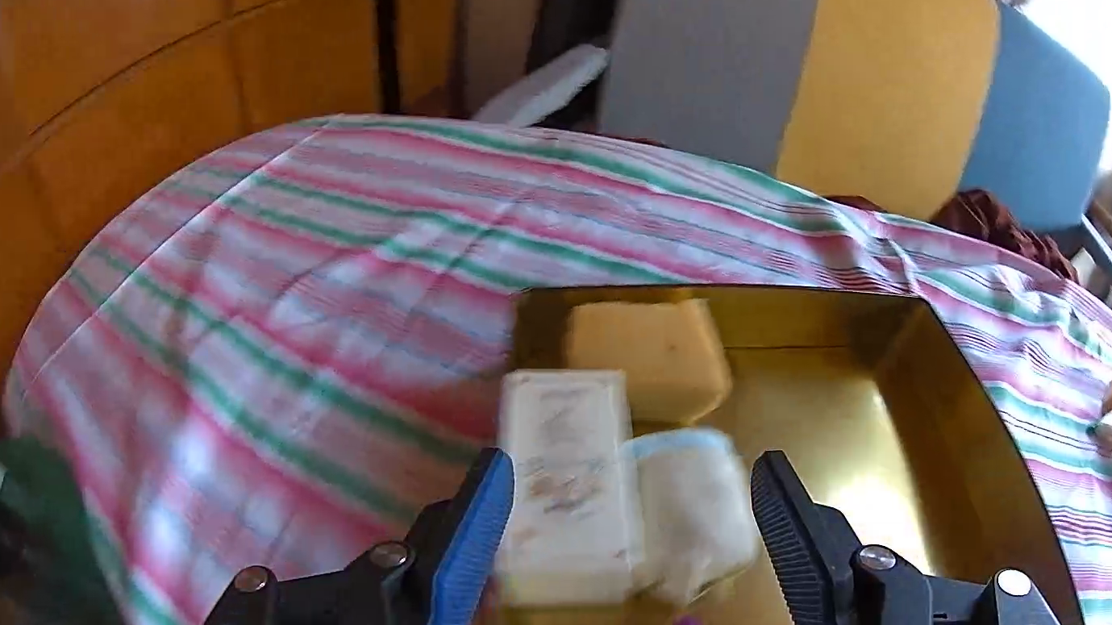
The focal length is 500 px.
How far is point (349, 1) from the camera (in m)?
0.695
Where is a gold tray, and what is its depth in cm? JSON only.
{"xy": [860, 386], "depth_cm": 30.8}
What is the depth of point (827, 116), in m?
0.829
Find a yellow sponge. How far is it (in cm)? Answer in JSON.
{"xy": [667, 349], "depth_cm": 24.8}
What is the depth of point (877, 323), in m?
0.310
